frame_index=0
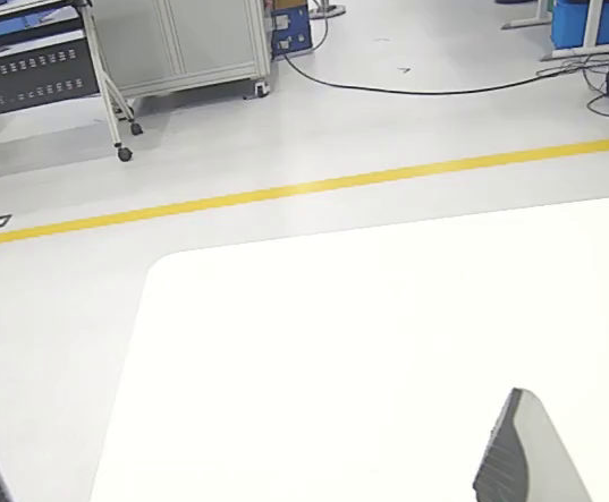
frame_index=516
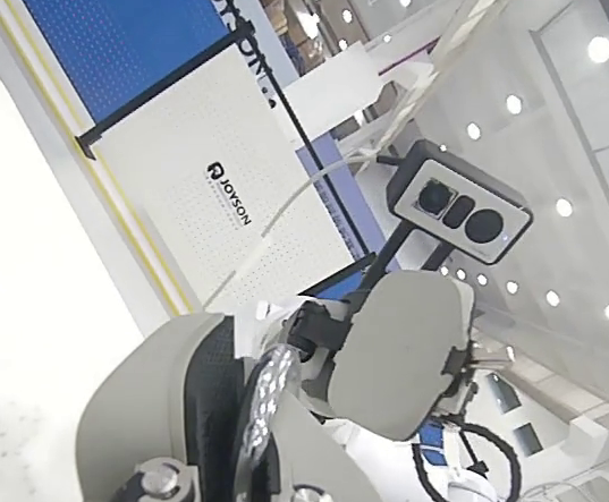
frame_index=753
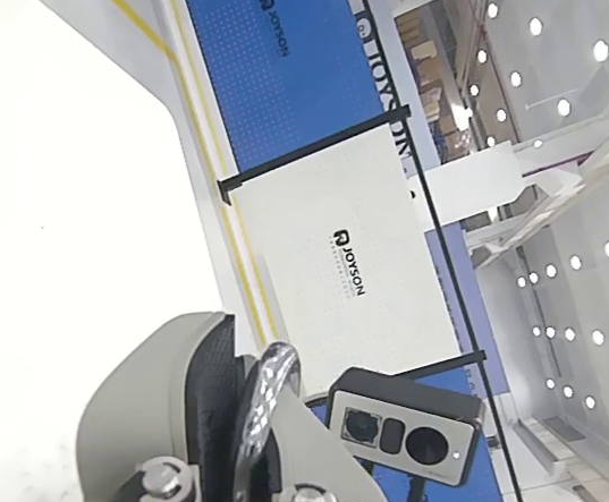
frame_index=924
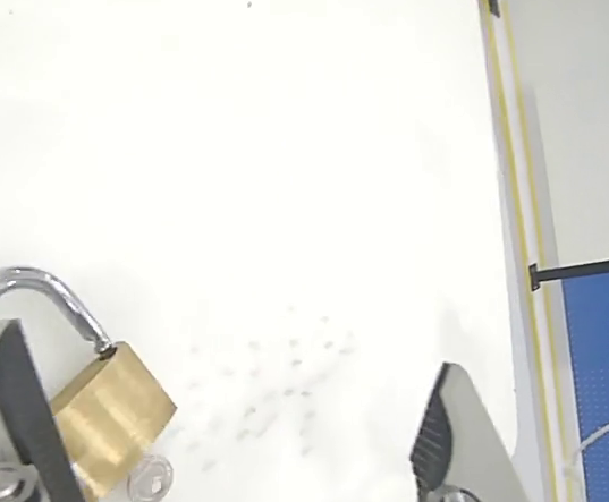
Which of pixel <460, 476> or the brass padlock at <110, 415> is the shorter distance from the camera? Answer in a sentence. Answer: In this photo, of pixel <460, 476> and the brass padlock at <110, 415>, the one closer to the camera is pixel <460, 476>.
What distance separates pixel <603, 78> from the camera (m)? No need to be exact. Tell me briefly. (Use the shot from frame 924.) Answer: In camera coordinates, pixel <603, 78> has a depth of 2.7 m.
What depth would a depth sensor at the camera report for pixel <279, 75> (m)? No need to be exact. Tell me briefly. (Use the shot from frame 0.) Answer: The camera is separated from pixel <279, 75> by 3.5 m.
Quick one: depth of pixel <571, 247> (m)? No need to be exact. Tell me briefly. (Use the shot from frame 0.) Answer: The distance from the camera to pixel <571, 247> is 0.5 m.
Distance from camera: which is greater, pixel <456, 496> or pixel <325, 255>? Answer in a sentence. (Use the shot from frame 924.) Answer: Seen from the camera, of pixel <456, 496> and pixel <325, 255> the further one is pixel <325, 255>.
